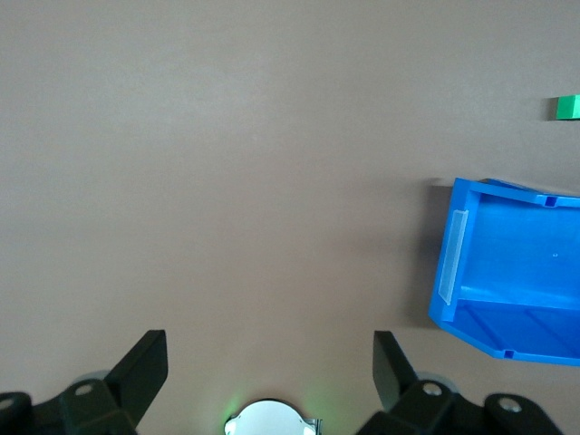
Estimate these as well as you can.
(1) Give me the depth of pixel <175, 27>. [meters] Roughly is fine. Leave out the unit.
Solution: 0.54
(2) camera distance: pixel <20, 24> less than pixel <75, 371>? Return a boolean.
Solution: True
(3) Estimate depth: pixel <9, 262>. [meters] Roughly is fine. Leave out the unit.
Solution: 0.65
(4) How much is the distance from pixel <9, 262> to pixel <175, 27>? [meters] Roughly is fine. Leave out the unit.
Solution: 0.53
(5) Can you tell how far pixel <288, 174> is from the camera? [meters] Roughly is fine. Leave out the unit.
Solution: 0.58
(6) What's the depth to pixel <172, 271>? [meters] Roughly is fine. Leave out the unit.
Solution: 0.63
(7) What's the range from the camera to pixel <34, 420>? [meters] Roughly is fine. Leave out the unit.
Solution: 0.10
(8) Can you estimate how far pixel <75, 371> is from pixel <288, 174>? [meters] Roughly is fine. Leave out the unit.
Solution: 0.58
